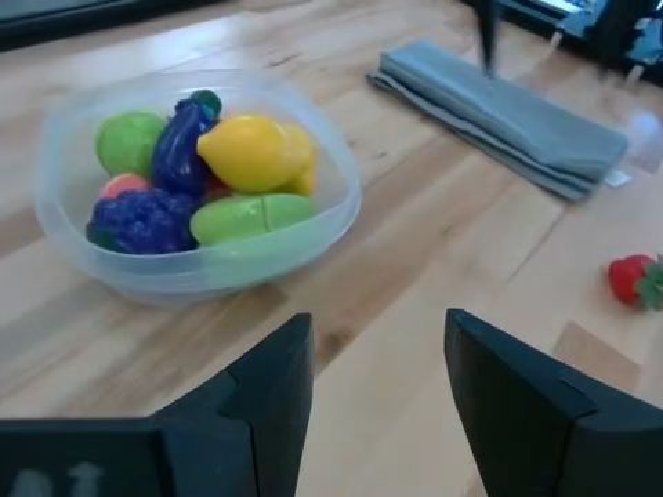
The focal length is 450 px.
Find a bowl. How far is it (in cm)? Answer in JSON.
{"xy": [188, 276], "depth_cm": 20.5}
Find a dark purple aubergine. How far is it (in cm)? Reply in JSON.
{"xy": [180, 170], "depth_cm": 24.9}
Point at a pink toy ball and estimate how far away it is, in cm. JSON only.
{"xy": [127, 181], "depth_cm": 25.0}
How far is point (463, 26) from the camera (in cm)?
58.4
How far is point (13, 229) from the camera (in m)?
0.264
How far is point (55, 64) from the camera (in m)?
0.389
